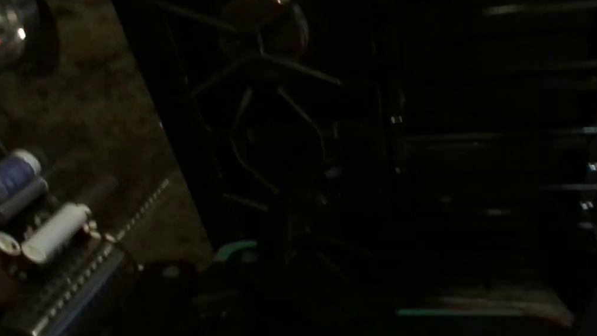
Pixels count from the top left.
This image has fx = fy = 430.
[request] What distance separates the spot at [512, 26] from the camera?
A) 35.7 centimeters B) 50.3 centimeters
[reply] A
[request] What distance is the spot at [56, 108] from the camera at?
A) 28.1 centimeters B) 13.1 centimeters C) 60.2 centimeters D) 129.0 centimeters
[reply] C
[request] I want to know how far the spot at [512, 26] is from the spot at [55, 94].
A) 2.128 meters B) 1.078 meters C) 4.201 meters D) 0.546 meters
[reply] D
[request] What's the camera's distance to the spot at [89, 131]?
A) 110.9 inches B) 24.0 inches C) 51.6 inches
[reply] B
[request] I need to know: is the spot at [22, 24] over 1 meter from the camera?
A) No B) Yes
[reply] A
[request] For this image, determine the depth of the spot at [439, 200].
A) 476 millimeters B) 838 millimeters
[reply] A
